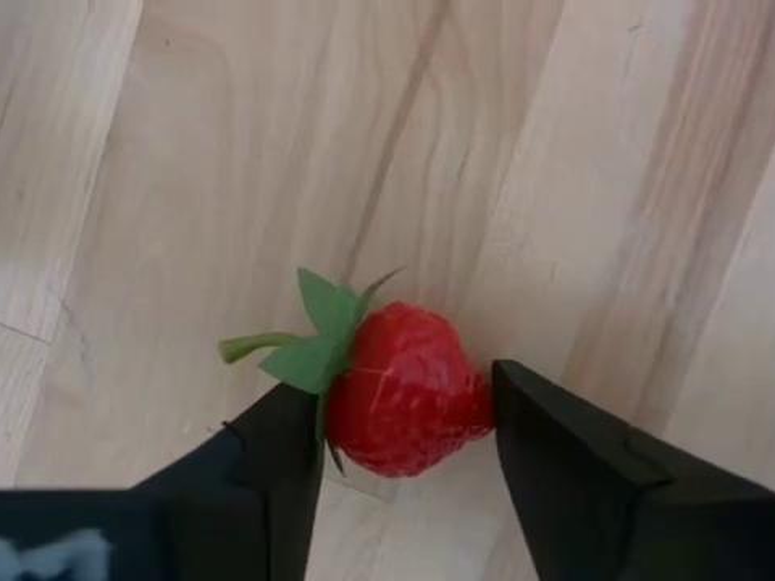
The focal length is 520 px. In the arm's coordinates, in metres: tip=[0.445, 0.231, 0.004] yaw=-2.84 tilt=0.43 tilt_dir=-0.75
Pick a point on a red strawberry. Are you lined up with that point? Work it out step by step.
Red strawberry: at (396, 409)
Going straight down, the gripper lands at: (408, 382)
Error right in the image ≈ 0.001 m
Error up in the image ≈ -0.001 m
Image right, in the arm's axes = (cos(yaw), sin(yaw)) = (cos(-2.84), sin(-2.84)) = (-0.955, -0.297)
Image up, in the arm's axes = (-sin(yaw), cos(yaw)) = (0.297, -0.955)
Move = error right * image right + error up * image up = 0.001 * (-0.955, -0.297) + (-0.001) * (0.297, -0.955) = (-0.001, 0.001) m
Goal = tip + move = (0.445, 0.231) + (-0.001, 0.001) = (0.444, 0.232) m
Length of the move = sqrt((-0.001)^2 + 0.001^2) = 0.001 m
Lined up (within 0.02 m)? 0.001 < 0.02, so yes
